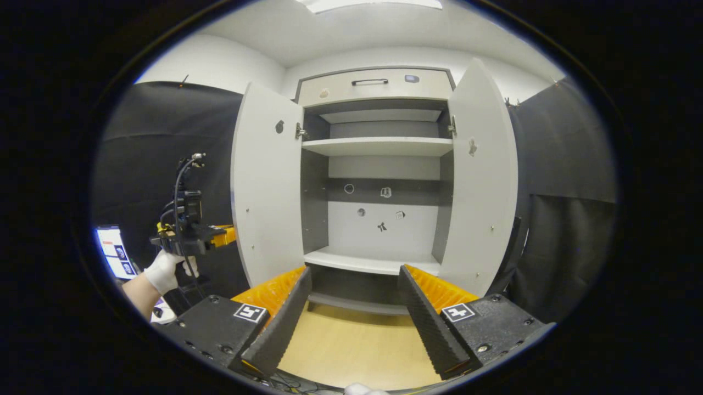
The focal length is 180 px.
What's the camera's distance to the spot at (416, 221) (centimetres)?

About 70.3 centimetres.

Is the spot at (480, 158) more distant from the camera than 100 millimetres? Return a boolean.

true

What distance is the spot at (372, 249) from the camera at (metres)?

It's roughly 0.779 metres from the lens.

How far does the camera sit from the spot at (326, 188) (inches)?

About 30.5 inches from the camera.

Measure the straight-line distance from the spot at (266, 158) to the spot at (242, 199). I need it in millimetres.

Close to 125 millimetres.

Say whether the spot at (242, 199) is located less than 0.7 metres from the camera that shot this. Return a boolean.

true

